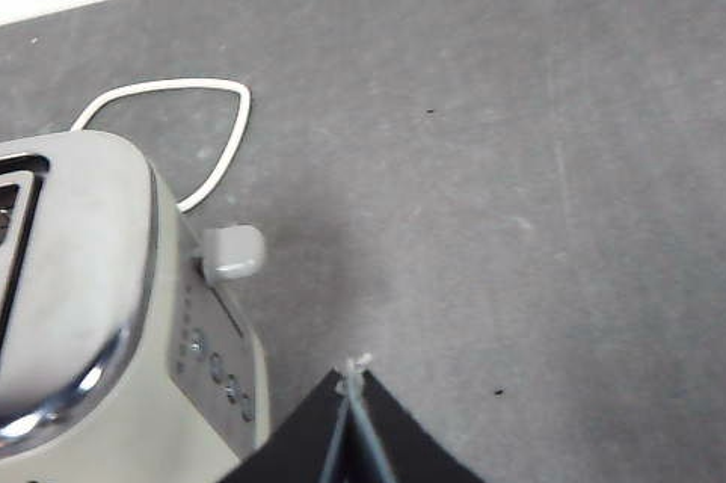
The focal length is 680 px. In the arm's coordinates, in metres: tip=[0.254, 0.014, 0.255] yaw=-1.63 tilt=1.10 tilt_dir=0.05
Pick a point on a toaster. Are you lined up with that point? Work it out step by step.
Toaster: pixel (68, 359)
Going straight down, the gripper lands: below the picture
Gap right in the picture: about -0.112 m
Gap up in the picture: about 0.055 m
Picture right, in the arm's axes = (cos(yaw), sin(yaw)) = (cos(-1.63), sin(-1.63)) = (-0.059, -0.998)
Picture up, in the arm's axes = (-sin(yaw), cos(yaw)) = (0.998, -0.059)
Move = gap right * picture right + gap up * picture up = -0.112 * (-0.059, -0.998) + 0.055 * (0.998, -0.059) = (0.061, 0.109) m
Goal = tip + move = (0.254, 0.014) + (0.061, 0.109) = (0.315, 0.123) m
Length of the move = sqrt(0.061^2 + 0.109^2) = 0.125 m
Lined up (within 0.02 m)? 0.125 >= 0.02, so no
